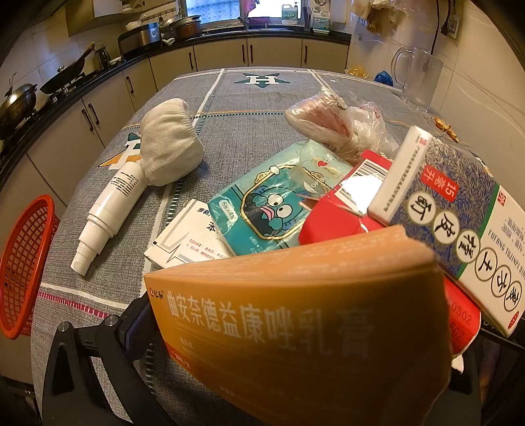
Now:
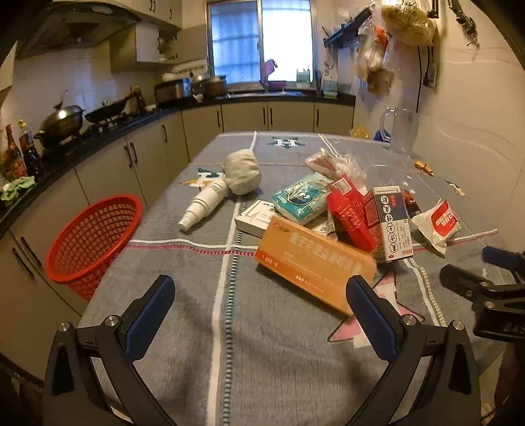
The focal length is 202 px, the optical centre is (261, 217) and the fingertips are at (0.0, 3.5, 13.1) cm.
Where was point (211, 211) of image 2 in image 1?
[119, 226]
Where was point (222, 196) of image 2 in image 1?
[138, 191]
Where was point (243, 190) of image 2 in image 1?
[169, 177]
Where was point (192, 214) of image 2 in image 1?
[84, 246]
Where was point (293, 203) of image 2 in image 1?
[251, 226]
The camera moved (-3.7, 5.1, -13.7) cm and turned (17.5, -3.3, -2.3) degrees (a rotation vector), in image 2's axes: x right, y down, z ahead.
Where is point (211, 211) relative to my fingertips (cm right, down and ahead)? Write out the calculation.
Match in image 1: (119, 226)
Lens distortion: too large to triangulate
Depth by eye ~ 26.5 cm
Right of the camera = (x - centre x) * depth / focal length = (211 - 261) * 26.5 / 202 = -6.6 cm
Down from the camera = (y - centre y) * depth / focal length = (211 - 217) * 26.5 / 202 = -0.8 cm
Offset = (right, down, depth) - fingertips = (-6.6, -0.8, 26.5) - (0.0, 3.5, 13.1) = (-6.6, -4.3, 13.4) cm
Would the fingertips close on that exact spot? no
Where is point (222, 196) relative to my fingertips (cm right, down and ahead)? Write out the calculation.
Match in image 1: (138, 191)
Lens distortion: too large to triangulate
Depth by eye ~ 28.2 cm
Right of the camera ~ -5.4 cm
Down from the camera ~ -3.1 cm
Offset = (right, down, depth) - fingertips = (-5.4, -3.1, 28.2) - (0.0, 3.5, 13.1) = (-5.4, -6.6, 15.1) cm
Would the fingertips close on that exact spot? no
